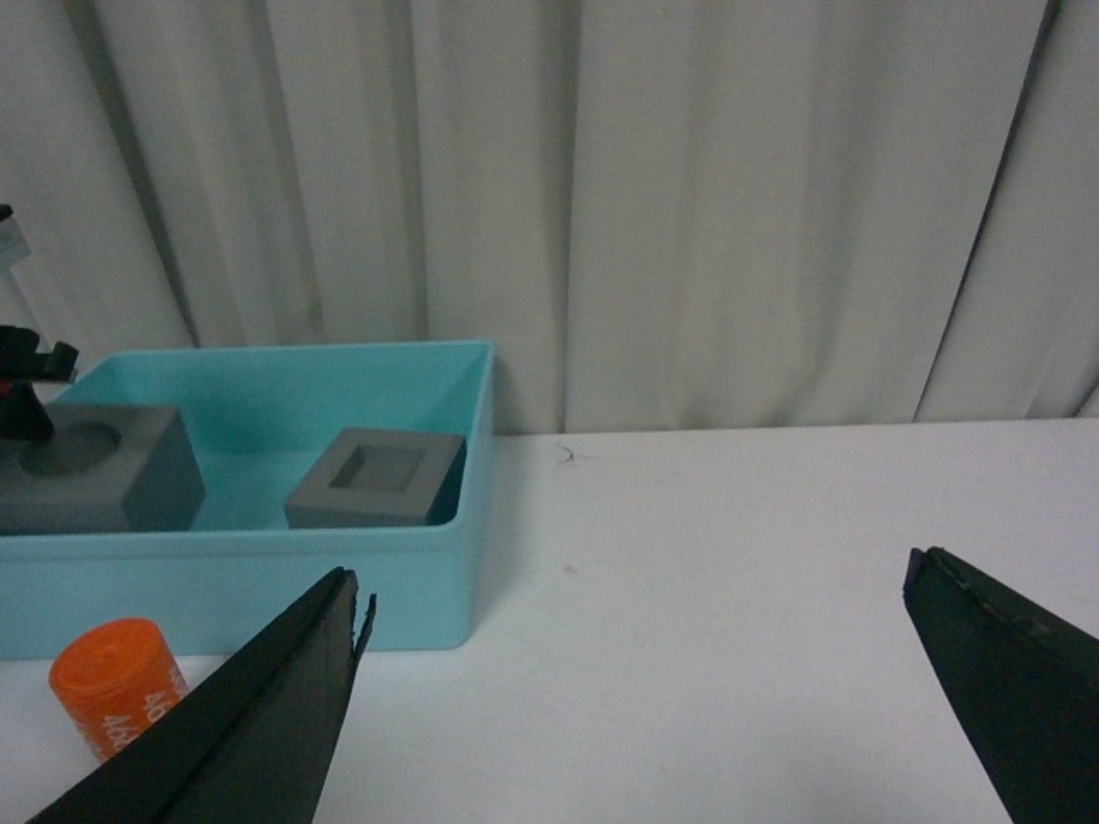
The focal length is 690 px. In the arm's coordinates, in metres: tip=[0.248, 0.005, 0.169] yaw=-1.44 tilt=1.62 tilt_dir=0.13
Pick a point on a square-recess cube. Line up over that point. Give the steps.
Square-recess cube: at (380, 476)
Spot straight below the gripper: below the image
Offset right in the image ≈ -0.128 m
Offset up in the image ≈ 0.306 m
Image right, in the arm's axes = (cos(yaw), sin(yaw)) = (cos(-1.44), sin(-1.44)) = (0.130, -0.991)
Image up, in the arm's axes = (-sin(yaw), cos(yaw)) = (0.991, 0.130)
Move = offset right × image right + offset up × image up = -0.128 × (0.130, -0.991) + 0.306 × (0.991, 0.130) = (0.287, 0.167) m
Goal = tip + move = (0.248, 0.005) + (0.287, 0.167) = (0.535, 0.172) m
Length of the move = √(0.287² + 0.167²) = 0.332 m
Lined up before the move (within 0.02 m)? 0.332 ≥ 0.02, so no
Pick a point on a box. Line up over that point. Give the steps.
Box: at (55, 584)
Spot straight below the gripper: below the image
Offset right in the image ≈ -0.290 m
Offset up in the image ≈ 0.211 m
Image right, in the arm's axes = (cos(yaw), sin(yaw)) = (cos(-1.44), sin(-1.44)) = (0.130, -0.991)
Image up, in the arm's axes = (-sin(yaw), cos(yaw)) = (0.991, 0.130)
Move = offset right × image right + offset up × image up = -0.290 × (0.130, -0.991) + 0.211 × (0.991, 0.130) = (0.171, 0.315) m
Goal = tip + move = (0.248, 0.005) + (0.171, 0.315) = (0.419, 0.320) m
Length of the move = √(0.171² + 0.315²) = 0.358 m
Lined up before the move (within 0.02 m)? 0.358 ≥ 0.02, so no
